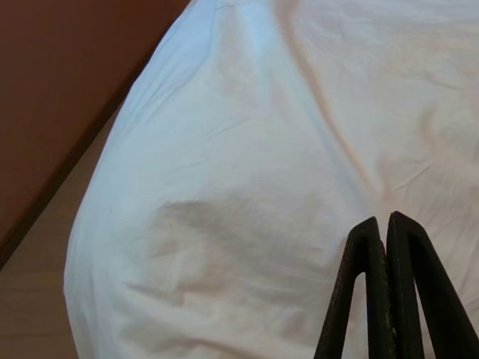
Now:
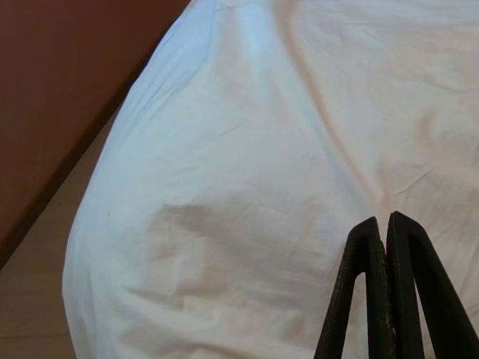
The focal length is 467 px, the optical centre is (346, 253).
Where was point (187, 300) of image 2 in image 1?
[187, 296]
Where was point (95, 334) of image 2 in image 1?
[95, 331]
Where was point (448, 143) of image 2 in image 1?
[449, 139]
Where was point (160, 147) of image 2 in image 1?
[160, 144]
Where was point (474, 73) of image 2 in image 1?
[475, 69]
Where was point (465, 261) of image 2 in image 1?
[466, 256]
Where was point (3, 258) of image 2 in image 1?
[5, 258]
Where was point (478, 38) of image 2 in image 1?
out of view
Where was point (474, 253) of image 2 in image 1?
[475, 249]
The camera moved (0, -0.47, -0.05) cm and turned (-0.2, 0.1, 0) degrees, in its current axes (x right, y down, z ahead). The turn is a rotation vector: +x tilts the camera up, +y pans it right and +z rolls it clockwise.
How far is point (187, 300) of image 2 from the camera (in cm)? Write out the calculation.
In image 1: (187, 296)
Lens distortion: small
Corrected for the turn = (187, 296) rotated by (0.2, -0.1, 0) degrees = (186, 294)
Disparity in y = 294 - 300 = -6 px, too small to triangulate
Depth by eye ≈ 36.6 cm
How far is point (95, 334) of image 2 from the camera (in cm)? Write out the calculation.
In image 1: (95, 331)
Lens distortion: small
Corrected for the turn = (95, 331) rotated by (0.2, -0.1, 0) degrees = (94, 329)
Disparity in y = 329 - 334 = -5 px, too small to triangulate
Depth by eye ≈ 40.0 cm
